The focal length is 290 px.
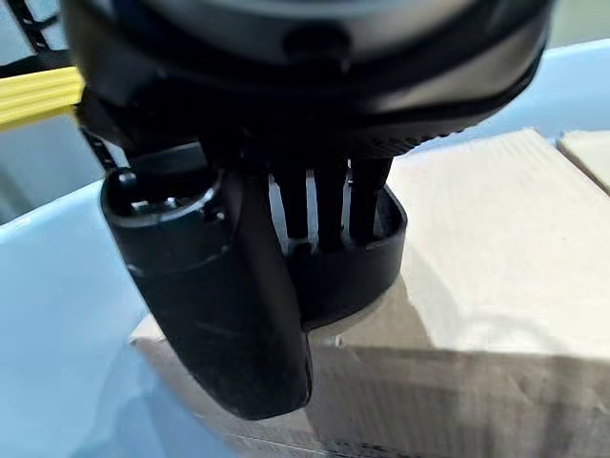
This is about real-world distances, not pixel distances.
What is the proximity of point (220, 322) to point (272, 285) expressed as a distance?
16 mm

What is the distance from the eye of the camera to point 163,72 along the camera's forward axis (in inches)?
1.92

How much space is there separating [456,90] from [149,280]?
7.4 cm

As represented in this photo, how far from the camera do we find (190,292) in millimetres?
68

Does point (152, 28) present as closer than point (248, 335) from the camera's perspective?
Yes

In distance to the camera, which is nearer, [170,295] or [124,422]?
[170,295]

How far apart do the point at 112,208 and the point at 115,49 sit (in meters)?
0.03

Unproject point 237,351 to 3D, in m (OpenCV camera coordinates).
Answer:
(-0.018, 0.031, 0.079)

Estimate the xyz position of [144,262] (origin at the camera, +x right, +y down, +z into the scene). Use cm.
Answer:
(-3.6, 0.6, 6.4)

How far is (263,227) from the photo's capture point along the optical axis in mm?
73

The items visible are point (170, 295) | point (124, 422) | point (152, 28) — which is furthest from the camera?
point (124, 422)

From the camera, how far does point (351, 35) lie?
0.04m

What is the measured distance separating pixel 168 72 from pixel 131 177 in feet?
0.09

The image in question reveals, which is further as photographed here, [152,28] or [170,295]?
[170,295]

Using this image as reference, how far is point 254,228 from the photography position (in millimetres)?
70

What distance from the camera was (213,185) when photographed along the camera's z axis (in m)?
0.06

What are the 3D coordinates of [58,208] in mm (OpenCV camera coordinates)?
(-160, -19, 188)

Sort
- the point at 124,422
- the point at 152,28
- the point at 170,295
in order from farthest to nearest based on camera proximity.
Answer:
the point at 124,422 → the point at 170,295 → the point at 152,28

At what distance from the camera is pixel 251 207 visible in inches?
2.69

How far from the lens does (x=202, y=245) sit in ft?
0.21

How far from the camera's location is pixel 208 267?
6.6cm

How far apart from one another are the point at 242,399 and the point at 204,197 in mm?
65
